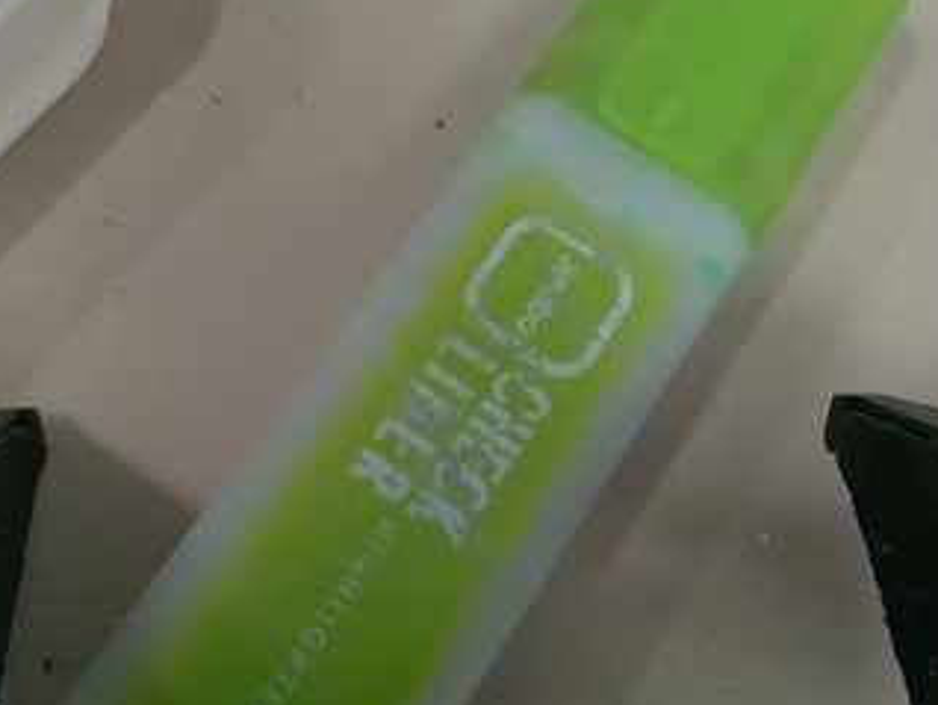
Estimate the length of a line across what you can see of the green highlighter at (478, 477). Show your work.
Real size ≈ 2.4 cm
Edge pixels: (316, 371), (570, 538)
Size in the image = √((570 − 316)² + (538 − 371)²) = 304 px
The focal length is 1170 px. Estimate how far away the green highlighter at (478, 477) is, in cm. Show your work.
Depth = focal length × real size ÷ size in the image = 1170 × 2.4 ÷ 304 = 9.2 cm
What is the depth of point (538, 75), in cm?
10.5
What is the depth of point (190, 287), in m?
0.107
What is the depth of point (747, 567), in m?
0.101
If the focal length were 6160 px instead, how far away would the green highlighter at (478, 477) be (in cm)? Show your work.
Depth = focal length × real size ÷ size in the image = 6160 × 2.4 ÷ 304 = 48.6 cm
